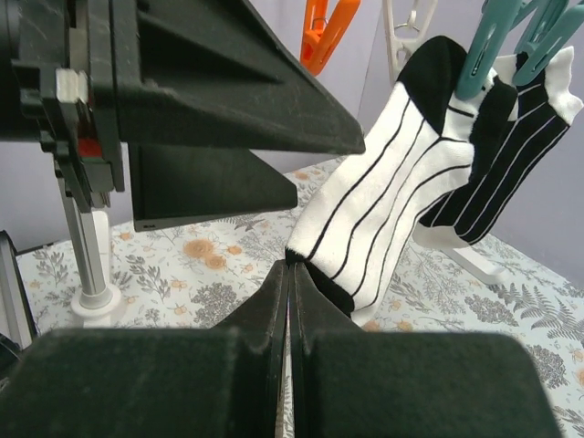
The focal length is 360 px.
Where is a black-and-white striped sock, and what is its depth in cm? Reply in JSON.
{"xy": [431, 139], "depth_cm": 19.4}
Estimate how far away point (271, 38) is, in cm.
11.5
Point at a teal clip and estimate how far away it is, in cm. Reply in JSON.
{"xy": [499, 14], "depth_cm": 17.1}
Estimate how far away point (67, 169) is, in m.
0.10
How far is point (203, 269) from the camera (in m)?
0.53
